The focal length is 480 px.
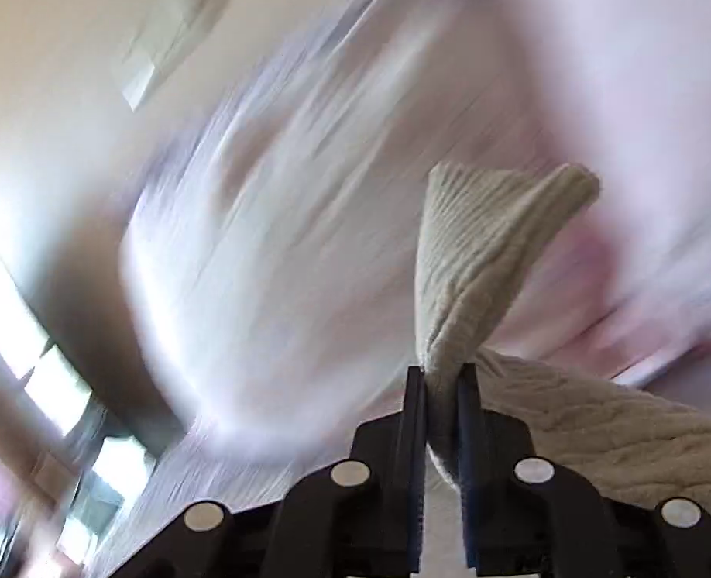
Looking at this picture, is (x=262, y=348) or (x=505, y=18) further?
(x=262, y=348)

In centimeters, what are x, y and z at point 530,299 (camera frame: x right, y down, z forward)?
(12.1, 0.8, 31.7)

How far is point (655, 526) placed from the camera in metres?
0.06

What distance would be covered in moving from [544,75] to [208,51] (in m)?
0.38

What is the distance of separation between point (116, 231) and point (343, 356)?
542 mm

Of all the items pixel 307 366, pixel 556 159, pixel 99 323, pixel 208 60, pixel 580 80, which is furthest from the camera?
pixel 99 323

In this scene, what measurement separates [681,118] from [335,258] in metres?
0.25

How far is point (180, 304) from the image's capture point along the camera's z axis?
1.600ft

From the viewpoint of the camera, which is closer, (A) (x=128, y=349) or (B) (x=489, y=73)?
(B) (x=489, y=73)

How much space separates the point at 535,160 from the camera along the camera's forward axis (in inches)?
11.59

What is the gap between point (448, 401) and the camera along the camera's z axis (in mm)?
111

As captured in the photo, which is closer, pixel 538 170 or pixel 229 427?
pixel 538 170

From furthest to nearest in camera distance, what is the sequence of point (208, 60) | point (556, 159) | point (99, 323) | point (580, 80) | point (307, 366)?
point (99, 323) > point (208, 60) > point (307, 366) > point (556, 159) > point (580, 80)

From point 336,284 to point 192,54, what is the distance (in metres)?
0.35

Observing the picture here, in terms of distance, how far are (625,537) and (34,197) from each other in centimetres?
105.4

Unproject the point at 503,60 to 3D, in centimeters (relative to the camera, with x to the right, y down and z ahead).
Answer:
(9.4, -15.1, 27.9)

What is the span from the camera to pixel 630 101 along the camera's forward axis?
222 millimetres

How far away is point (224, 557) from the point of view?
68mm

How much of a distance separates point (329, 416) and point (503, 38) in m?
0.34

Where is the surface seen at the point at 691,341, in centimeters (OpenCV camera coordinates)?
(23.0, 4.0, 27.1)

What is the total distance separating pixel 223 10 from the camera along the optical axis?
1.457 ft

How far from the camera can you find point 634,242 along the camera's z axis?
0.27 metres

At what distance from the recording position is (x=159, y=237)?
1.624 feet
